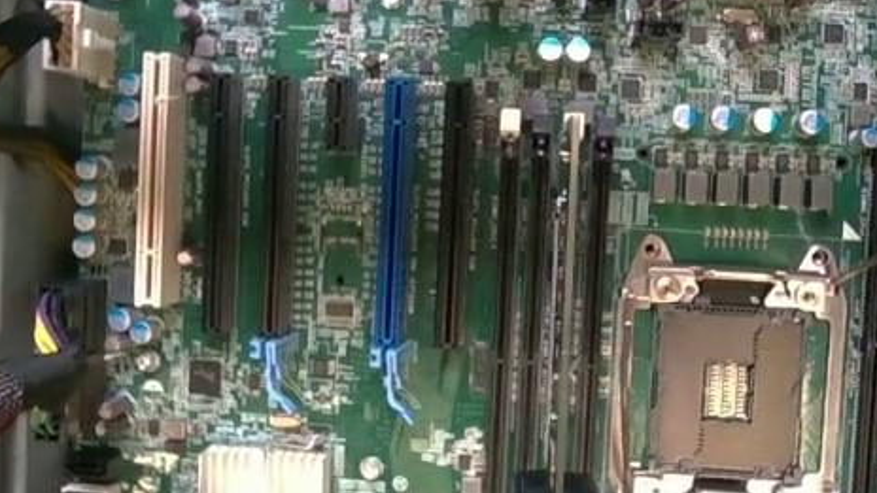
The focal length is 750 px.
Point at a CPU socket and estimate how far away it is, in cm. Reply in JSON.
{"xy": [724, 395], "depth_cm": 25.5}
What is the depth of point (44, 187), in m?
0.256
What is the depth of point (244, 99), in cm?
26.3
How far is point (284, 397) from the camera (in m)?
0.250
